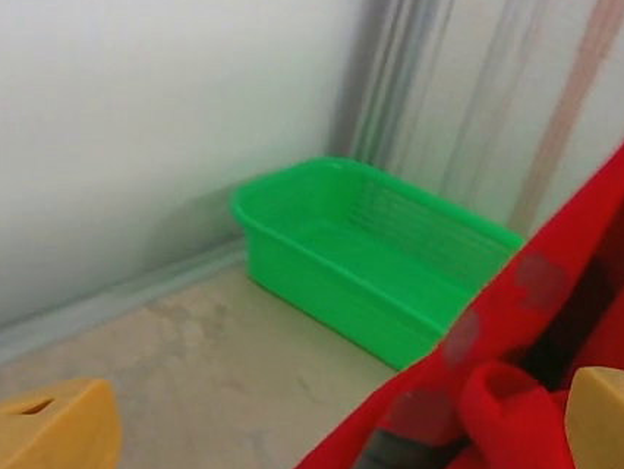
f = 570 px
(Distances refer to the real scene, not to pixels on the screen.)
the point at (185, 380) → the point at (73, 331) length	12.1 cm.
true distance the point at (95, 3) to the point at (163, 418)	37.2 cm.
distance between the point at (104, 97) and the point at (416, 5)	44.5 cm.
distant one of the point at (163, 418), the point at (343, 331)	The point at (343, 331).
sensor-to-point at (95, 3) distance	51.1 cm.
depth to the point at (416, 5)	76.7 cm.
